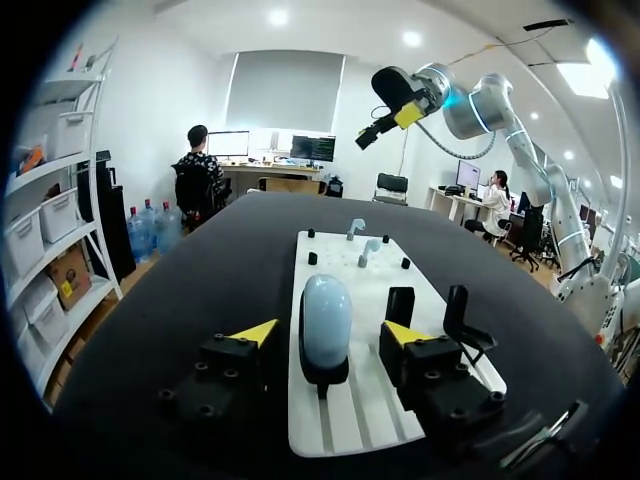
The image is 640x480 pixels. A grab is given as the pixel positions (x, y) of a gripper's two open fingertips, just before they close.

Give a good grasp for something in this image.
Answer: [[281, 338], [364, 337]]

